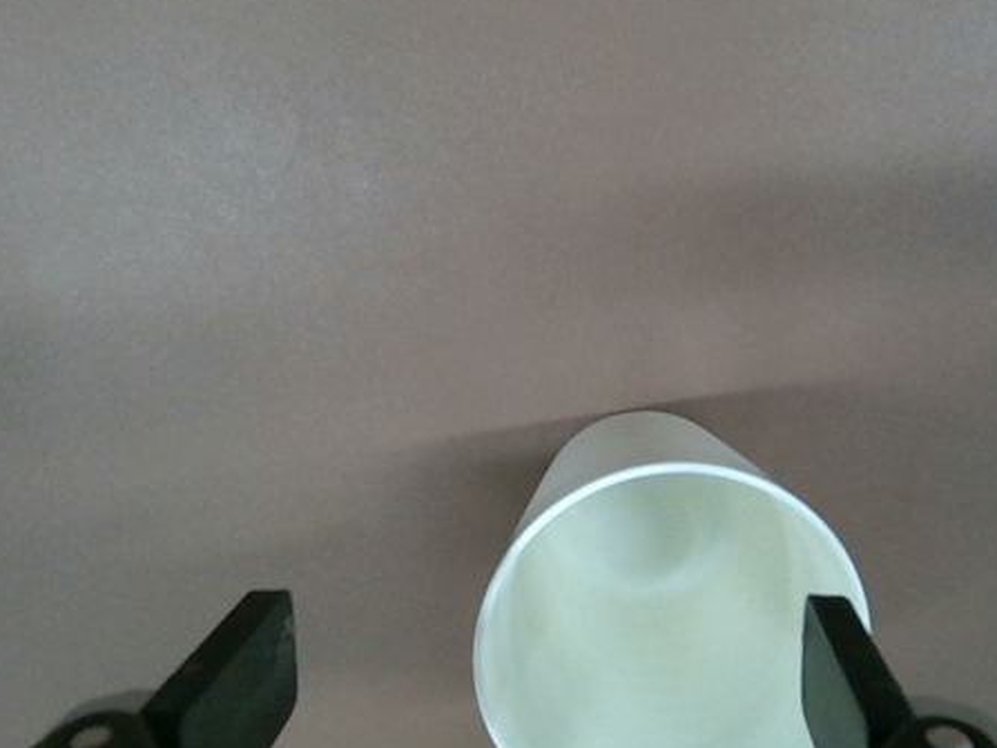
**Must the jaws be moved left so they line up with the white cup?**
no

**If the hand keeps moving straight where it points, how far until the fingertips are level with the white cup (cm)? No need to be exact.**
5 cm

